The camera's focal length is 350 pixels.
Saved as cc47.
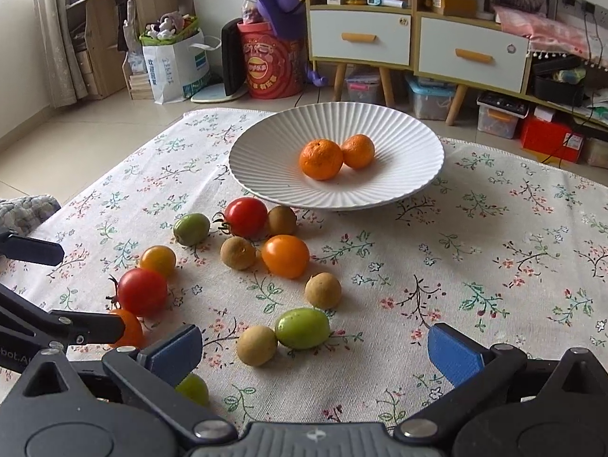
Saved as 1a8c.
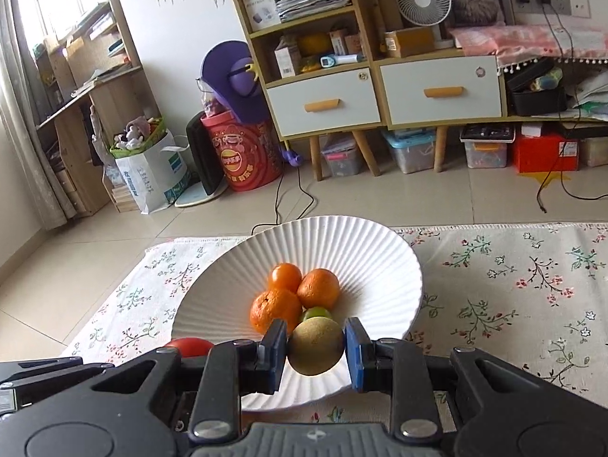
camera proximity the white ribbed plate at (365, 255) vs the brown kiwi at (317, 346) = brown kiwi
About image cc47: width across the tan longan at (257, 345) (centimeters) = 2.6
